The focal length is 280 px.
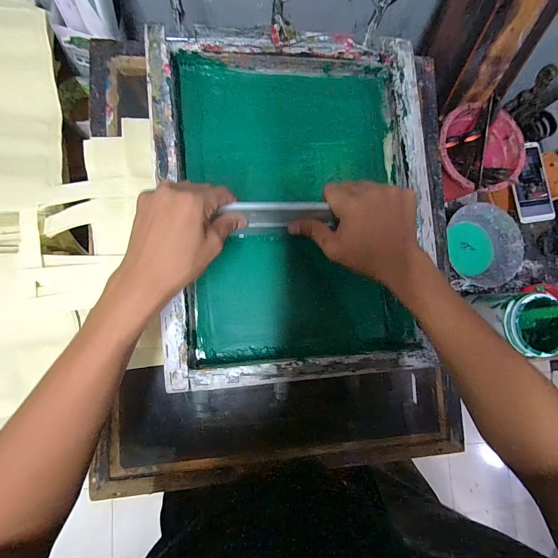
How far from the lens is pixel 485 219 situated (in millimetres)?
549

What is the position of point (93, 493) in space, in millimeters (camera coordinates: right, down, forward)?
(-228, 263, 345)

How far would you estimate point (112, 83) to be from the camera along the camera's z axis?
379 mm

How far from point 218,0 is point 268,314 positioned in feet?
1.634

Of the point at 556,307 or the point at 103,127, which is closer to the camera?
the point at 103,127

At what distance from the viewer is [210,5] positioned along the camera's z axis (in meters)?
0.445

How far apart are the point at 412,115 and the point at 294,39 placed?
0.184m

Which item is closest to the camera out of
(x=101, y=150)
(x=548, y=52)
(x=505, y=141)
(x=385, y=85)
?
(x=101, y=150)

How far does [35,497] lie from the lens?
0.676 ft

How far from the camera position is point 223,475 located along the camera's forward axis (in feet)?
1.230

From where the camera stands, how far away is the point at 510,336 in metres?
0.439

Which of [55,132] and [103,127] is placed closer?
[103,127]

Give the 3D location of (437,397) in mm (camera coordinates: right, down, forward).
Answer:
(230, 172, 408)

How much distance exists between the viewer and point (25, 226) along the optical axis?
364 mm

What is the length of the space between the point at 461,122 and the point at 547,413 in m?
0.483

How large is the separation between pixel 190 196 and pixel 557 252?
0.762 m

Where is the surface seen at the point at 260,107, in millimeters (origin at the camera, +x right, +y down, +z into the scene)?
(-26, -243, 398)

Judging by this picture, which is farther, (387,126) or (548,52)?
(548,52)

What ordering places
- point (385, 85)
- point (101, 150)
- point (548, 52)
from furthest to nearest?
1. point (548, 52)
2. point (385, 85)
3. point (101, 150)

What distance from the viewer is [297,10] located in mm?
486

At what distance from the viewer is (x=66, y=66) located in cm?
47.4

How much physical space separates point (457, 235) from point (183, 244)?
549 millimetres

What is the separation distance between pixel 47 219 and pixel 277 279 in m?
0.317
